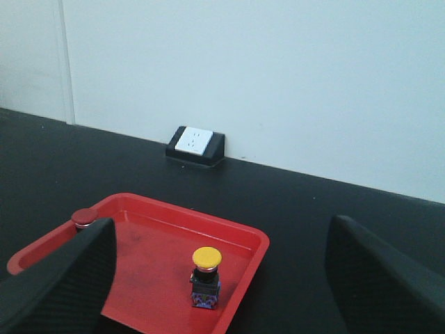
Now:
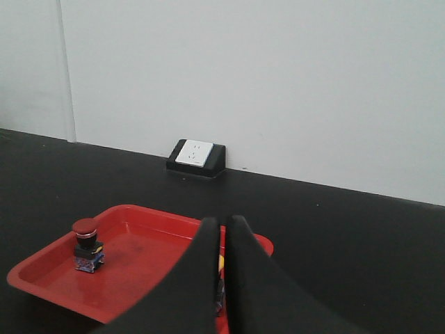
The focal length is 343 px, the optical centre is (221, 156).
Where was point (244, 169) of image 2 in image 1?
[243, 158]
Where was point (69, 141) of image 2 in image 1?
[68, 123]
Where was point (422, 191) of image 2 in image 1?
[418, 187]
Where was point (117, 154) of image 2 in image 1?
[116, 138]
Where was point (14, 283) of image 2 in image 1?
[13, 271]
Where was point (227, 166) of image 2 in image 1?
[225, 155]
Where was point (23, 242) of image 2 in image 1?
[23, 228]
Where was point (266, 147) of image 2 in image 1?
[266, 138]
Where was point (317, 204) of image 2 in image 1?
[314, 197]
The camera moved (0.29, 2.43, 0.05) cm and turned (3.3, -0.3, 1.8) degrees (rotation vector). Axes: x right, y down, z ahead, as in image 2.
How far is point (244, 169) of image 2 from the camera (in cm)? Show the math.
Match in image 1: (243, 158)
Lens distortion: small
With the camera's turn undone = (243, 158) rotated by (-3.3, 0.3, -1.8) degrees = (245, 177)
Disparity in y = 177 - 169 = 8 px, too small to triangulate
Estimated depth: about 98.2 cm
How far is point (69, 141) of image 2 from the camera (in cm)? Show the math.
Match in image 1: (68, 123)
Lens distortion: small
With the camera's turn undone = (68, 123) rotated by (-3.3, 0.3, -1.8) degrees = (70, 148)
Disparity in y = 148 - 141 = 7 px, too small to triangulate
Estimated depth: about 121.4 cm
